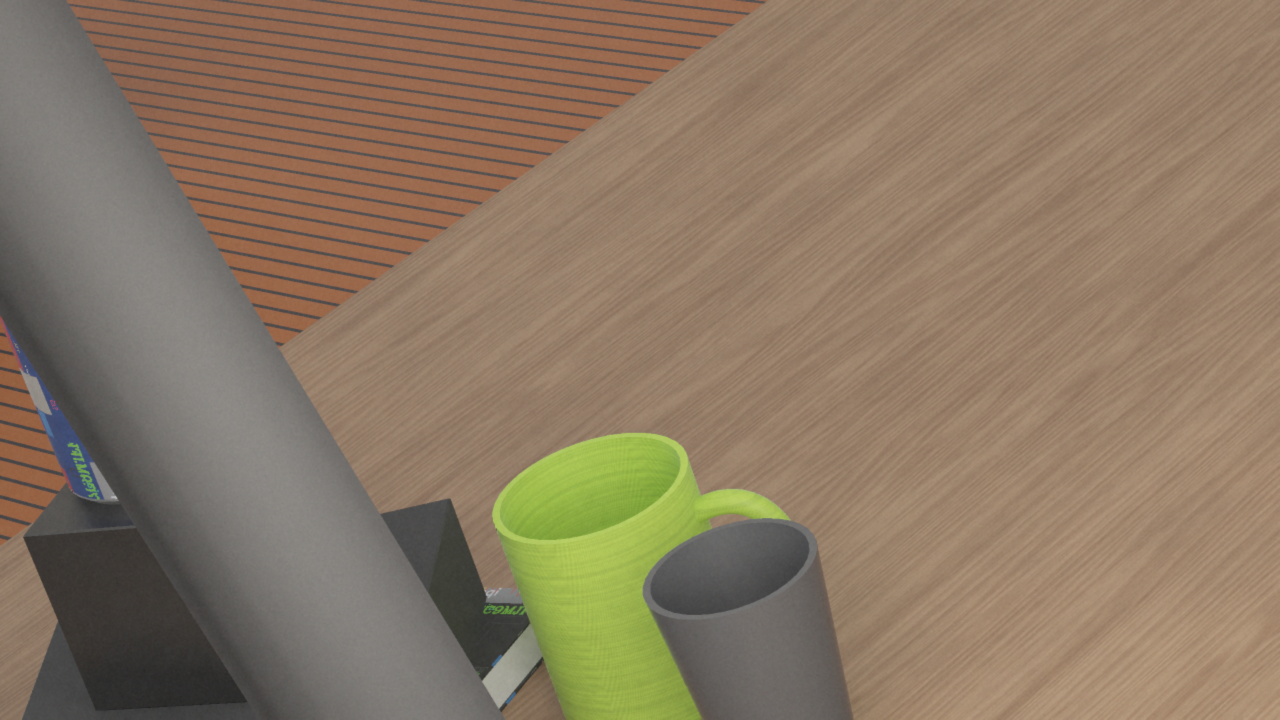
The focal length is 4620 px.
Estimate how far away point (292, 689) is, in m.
1.474
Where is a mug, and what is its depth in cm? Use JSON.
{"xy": [601, 563], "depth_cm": 180.3}
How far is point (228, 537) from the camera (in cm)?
144.5
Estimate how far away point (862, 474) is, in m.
1.976
